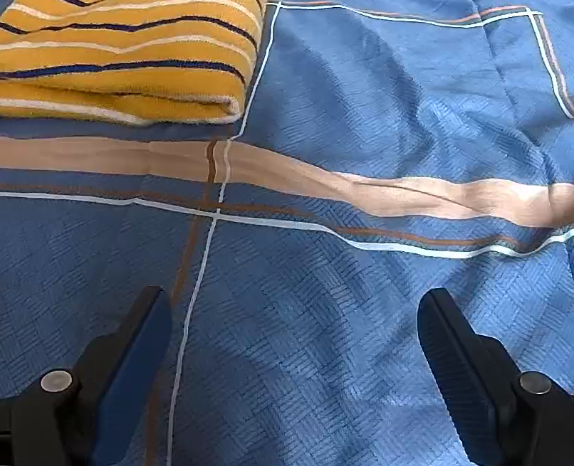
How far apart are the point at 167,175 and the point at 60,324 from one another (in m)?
0.09

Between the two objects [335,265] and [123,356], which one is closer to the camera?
[123,356]

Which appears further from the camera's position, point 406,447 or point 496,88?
point 496,88

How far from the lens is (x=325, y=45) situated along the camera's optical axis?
28.6 centimetres

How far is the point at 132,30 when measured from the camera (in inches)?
9.66

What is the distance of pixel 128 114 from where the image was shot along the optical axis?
0.798 ft

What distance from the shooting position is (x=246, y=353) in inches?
6.50

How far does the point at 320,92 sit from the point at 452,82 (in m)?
0.09

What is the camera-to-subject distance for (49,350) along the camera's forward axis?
165 mm

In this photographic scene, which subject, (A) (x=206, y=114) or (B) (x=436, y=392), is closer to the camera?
(B) (x=436, y=392)

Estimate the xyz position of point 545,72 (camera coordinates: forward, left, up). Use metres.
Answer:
(0.273, -0.197, 0.116)

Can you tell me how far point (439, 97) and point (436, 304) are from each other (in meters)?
0.18

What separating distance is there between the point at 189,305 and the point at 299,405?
5.9 cm

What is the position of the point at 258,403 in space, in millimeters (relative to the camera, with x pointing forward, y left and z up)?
(156, 11, -65)

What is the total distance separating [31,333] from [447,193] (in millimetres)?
208

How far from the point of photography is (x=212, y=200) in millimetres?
206

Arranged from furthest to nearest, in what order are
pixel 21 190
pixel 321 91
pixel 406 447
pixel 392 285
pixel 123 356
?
1. pixel 321 91
2. pixel 21 190
3. pixel 392 285
4. pixel 406 447
5. pixel 123 356

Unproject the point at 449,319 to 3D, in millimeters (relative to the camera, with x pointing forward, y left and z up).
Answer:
(96, -37, -21)

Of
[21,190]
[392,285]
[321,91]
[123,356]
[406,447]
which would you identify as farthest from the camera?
[321,91]

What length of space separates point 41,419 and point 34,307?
131 millimetres

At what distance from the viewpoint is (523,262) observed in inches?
7.04

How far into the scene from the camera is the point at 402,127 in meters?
0.23

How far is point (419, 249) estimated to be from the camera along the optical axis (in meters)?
0.19
